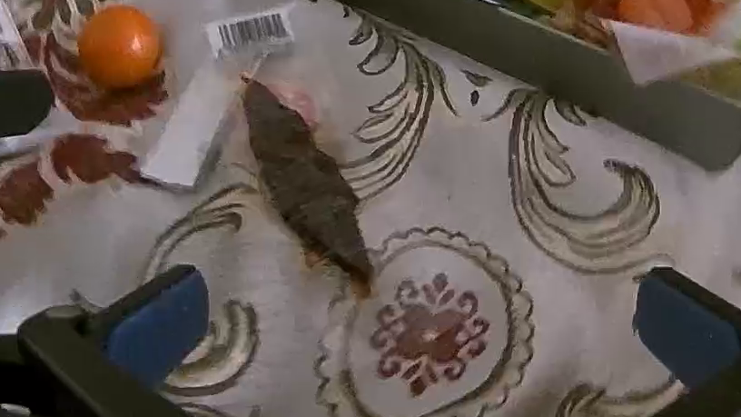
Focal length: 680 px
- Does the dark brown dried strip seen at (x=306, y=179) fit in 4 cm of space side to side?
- Yep
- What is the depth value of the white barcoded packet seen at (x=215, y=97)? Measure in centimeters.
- Approx. 25.2 cm
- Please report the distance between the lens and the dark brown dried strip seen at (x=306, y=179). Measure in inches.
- Approx. 8.9 in
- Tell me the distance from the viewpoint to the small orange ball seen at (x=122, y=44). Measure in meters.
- Approx. 0.250 m
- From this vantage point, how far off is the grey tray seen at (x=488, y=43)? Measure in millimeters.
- Approx. 274 mm
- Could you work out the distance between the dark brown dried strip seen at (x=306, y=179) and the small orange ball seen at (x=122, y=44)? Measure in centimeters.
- Approx. 9.7 cm
